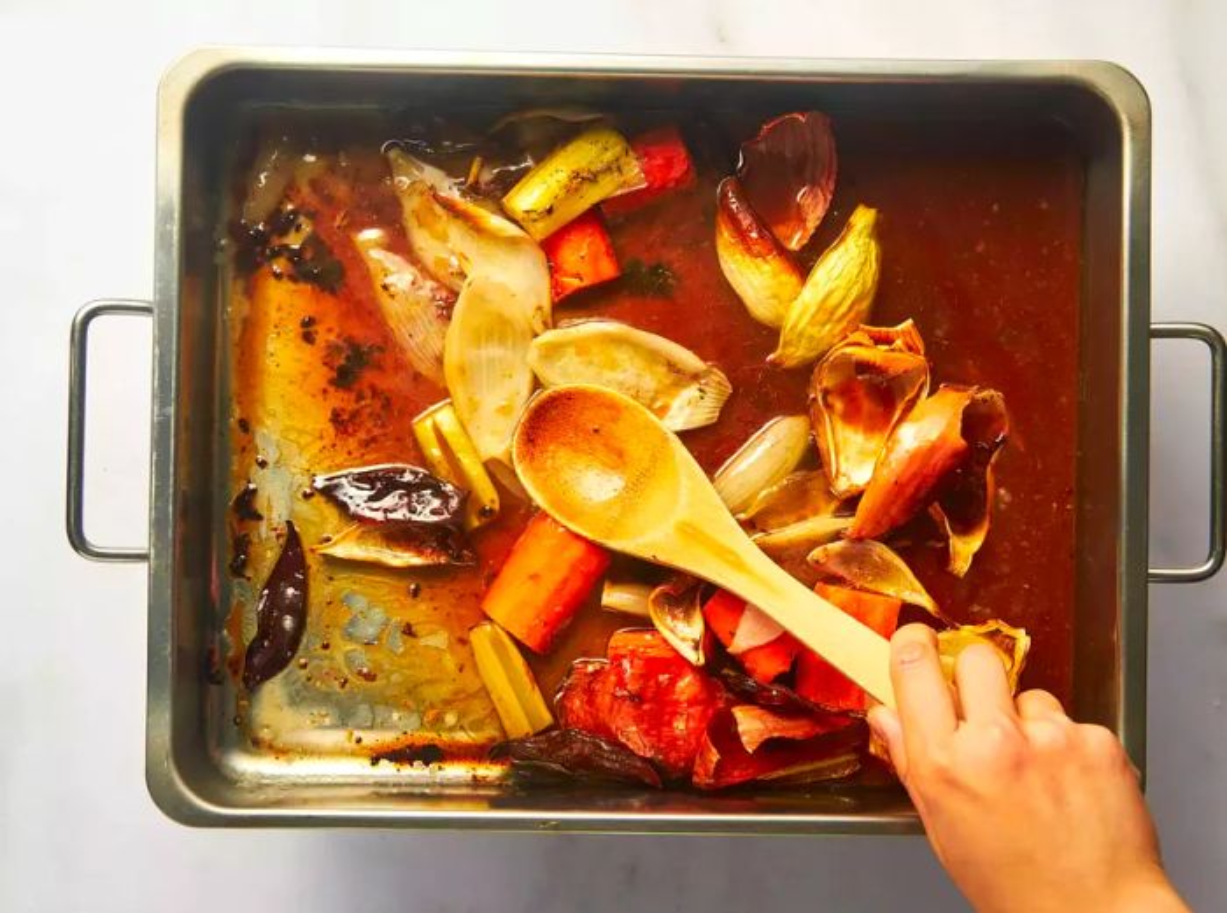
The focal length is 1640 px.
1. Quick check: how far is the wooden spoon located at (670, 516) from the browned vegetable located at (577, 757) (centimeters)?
10 cm
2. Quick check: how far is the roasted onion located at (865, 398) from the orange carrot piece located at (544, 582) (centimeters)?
15 cm
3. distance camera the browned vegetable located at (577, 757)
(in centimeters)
66 cm
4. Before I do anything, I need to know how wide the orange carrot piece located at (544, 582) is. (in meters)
0.04 m
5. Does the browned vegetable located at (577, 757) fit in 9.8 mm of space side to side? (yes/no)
no
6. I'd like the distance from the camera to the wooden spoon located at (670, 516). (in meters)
0.66 m
